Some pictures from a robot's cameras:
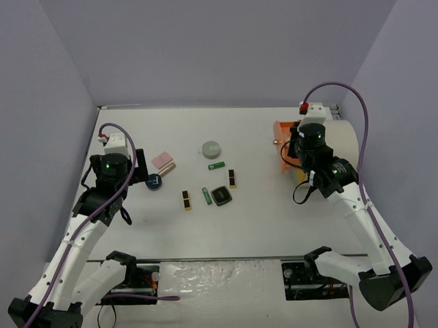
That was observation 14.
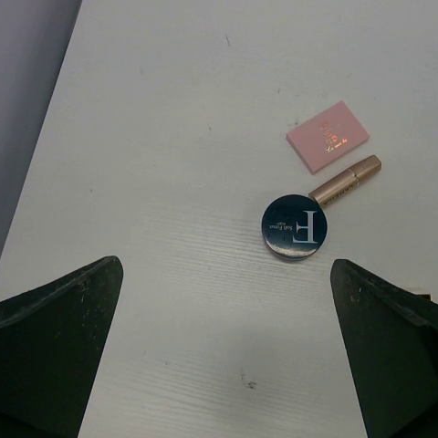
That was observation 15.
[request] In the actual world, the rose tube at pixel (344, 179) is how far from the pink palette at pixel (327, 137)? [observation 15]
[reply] around 5.3cm
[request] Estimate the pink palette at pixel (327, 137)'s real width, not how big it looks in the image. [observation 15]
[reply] around 5.2cm
